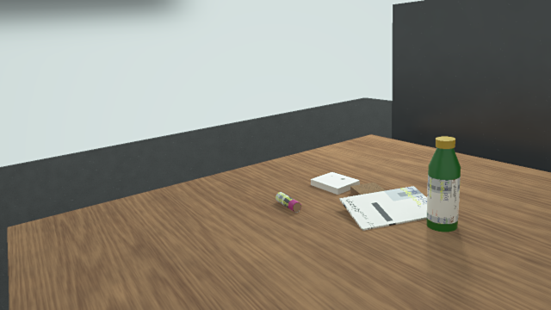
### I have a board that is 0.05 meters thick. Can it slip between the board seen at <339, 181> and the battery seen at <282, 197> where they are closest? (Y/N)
Y.

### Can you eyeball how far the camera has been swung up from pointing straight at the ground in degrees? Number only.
74

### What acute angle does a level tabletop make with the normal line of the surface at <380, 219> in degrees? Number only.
81

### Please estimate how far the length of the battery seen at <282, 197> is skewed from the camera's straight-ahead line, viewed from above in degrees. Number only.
27

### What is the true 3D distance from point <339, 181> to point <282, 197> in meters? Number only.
0.15

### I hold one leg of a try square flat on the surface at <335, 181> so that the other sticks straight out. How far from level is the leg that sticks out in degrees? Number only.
90

